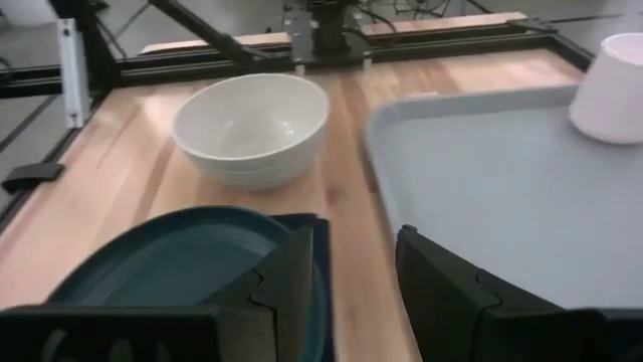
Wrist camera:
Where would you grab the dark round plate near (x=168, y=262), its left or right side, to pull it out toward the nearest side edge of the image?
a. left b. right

a.

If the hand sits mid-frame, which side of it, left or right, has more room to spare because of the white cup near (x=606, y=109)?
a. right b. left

b.

